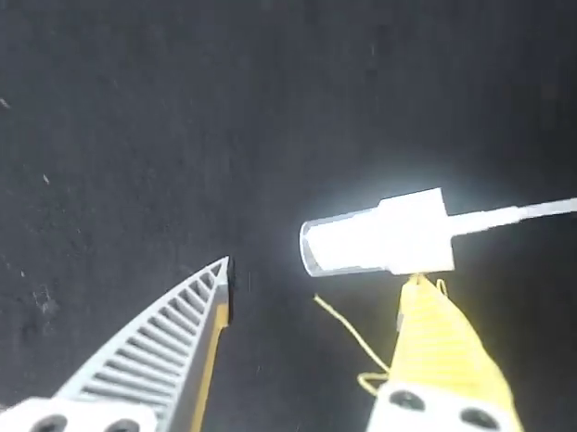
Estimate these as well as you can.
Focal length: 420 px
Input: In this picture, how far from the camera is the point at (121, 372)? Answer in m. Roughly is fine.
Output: about 0.09m
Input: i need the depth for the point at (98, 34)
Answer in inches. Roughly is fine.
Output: about 6in
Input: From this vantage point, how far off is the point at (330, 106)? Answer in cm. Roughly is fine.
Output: about 13cm
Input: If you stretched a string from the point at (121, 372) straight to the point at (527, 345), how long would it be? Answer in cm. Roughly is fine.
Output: about 12cm
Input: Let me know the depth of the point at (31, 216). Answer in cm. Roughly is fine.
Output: about 19cm
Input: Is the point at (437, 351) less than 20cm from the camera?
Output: yes
